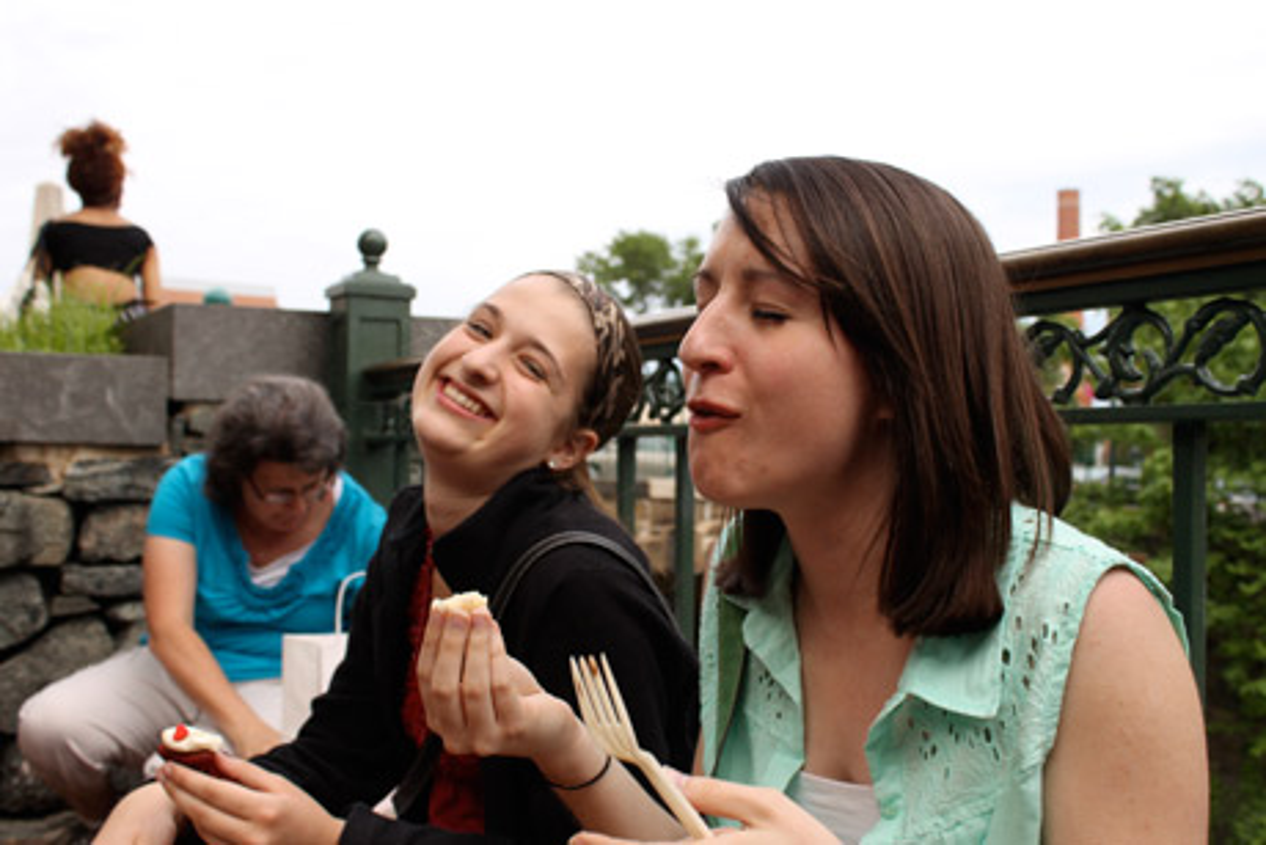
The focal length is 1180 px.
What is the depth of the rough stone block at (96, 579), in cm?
424.6
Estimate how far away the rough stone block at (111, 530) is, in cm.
428.5
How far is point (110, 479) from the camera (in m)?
4.27
